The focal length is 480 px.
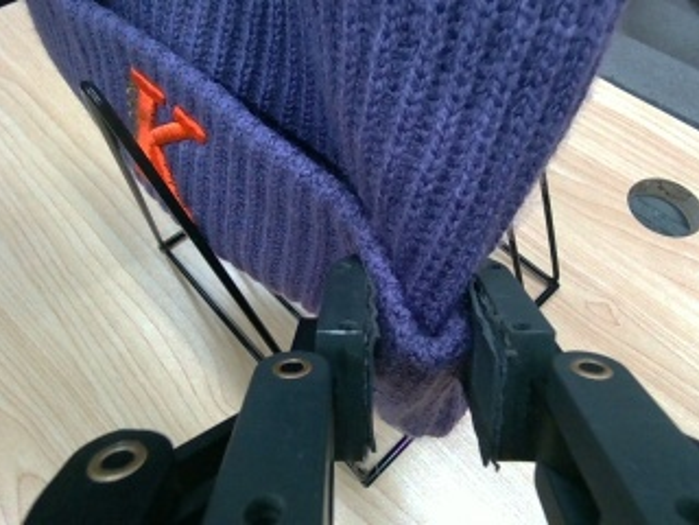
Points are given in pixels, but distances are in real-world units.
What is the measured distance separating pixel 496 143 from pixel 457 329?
0.121 ft

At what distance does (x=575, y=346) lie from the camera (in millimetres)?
256

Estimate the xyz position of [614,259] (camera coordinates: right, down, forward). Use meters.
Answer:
(0.165, -0.002, 0.284)

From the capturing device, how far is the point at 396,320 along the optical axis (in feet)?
0.273

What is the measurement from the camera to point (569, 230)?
11.68 inches

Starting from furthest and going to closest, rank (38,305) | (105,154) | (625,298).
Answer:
1. (105,154)
2. (38,305)
3. (625,298)

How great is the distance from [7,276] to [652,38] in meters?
1.578

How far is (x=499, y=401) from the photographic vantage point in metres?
0.072

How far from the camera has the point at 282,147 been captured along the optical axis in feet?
0.305

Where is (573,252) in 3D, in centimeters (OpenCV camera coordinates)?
(14.0, -0.6, 28.8)

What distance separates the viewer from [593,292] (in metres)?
0.274

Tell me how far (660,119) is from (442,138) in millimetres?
368

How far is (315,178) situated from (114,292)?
0.245 meters

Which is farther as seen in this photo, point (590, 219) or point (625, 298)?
point (590, 219)

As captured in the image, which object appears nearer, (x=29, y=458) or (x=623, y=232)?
(x=29, y=458)

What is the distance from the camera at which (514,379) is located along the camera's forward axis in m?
0.071

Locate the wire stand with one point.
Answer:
[199,281]

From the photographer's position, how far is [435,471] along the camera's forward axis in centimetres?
22.9
